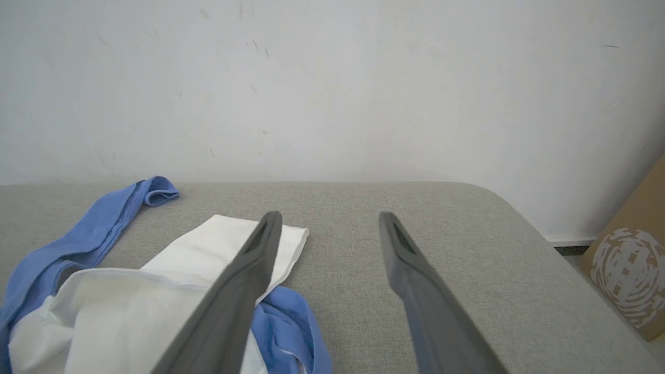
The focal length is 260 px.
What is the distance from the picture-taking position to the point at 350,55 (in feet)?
1.494

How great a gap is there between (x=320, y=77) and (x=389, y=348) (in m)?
0.436

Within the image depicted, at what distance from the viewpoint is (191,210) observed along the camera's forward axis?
369 millimetres

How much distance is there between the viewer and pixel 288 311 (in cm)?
20.9

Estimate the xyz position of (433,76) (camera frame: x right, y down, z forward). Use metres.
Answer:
(0.192, -0.207, 0.476)

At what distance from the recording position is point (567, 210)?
2.205 ft

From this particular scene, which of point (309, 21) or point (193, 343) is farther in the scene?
point (309, 21)

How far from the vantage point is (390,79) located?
0.480 metres

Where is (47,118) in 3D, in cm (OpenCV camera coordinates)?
(-60.5, -14.7, 52.0)

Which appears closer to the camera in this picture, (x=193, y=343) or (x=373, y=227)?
(x=193, y=343)

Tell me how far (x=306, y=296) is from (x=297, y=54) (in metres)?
0.401

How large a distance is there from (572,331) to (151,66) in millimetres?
703

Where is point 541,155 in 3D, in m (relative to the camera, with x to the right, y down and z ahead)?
(0.481, -0.072, 0.574)

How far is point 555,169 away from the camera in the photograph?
595 mm

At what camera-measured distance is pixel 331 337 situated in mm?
218

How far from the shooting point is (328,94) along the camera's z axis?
496mm

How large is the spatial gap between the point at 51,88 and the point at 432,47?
0.739m

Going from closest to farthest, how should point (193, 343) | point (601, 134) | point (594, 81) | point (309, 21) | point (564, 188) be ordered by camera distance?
point (193, 343) < point (309, 21) < point (594, 81) < point (601, 134) < point (564, 188)

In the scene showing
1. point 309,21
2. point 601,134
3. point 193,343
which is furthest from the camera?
point 601,134

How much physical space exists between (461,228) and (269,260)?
33.4 centimetres

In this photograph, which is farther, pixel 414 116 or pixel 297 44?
pixel 414 116

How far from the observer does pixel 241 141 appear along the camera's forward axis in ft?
1.816
